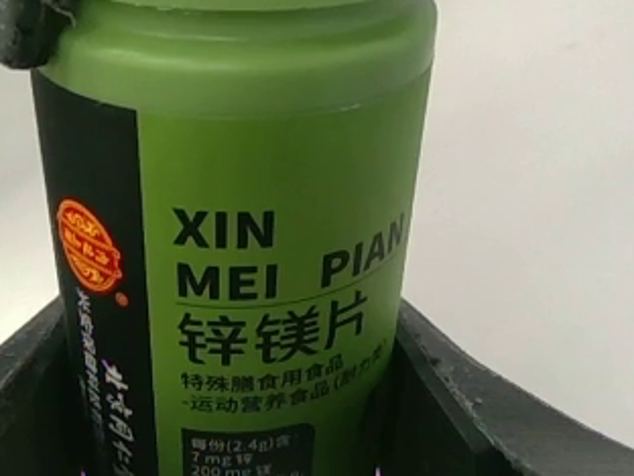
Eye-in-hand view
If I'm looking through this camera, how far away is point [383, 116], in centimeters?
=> Maybe 8.6 cm.
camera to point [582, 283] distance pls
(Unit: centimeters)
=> The depth is 52.5 cm.
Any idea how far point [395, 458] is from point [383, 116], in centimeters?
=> Roughly 6.3 cm in a straight line.
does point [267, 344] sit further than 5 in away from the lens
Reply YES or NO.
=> NO
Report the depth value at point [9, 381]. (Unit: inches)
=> The depth is 3.8 in.
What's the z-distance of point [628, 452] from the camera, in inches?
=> Maybe 3.2 in.
